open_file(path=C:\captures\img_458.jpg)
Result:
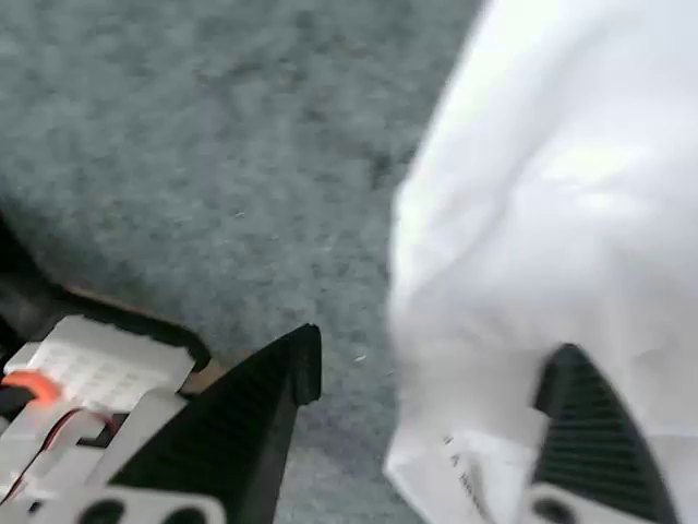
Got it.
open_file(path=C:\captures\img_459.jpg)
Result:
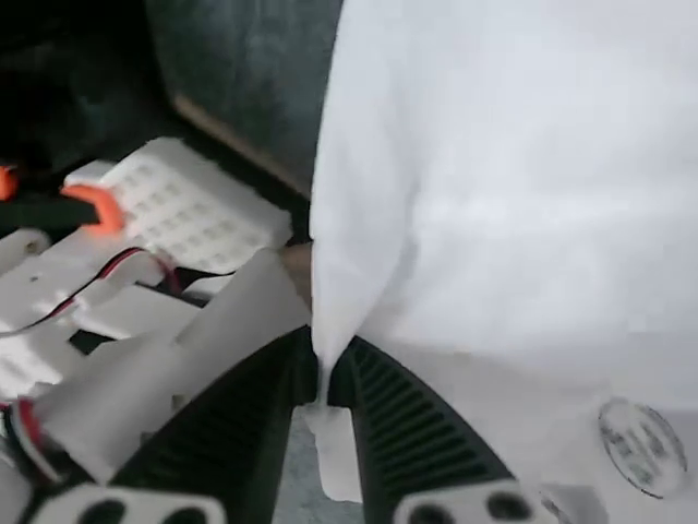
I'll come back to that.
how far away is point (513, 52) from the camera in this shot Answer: about 11.6 centimeters
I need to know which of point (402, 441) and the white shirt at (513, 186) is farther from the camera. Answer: the white shirt at (513, 186)
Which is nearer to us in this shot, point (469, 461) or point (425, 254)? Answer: point (469, 461)
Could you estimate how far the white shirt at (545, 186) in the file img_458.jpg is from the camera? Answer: about 13.1 centimeters
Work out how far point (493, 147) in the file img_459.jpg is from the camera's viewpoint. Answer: about 12.9 centimeters
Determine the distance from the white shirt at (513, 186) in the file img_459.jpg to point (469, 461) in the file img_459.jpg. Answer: about 7.5 centimeters
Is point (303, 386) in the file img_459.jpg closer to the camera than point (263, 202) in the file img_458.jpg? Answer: yes
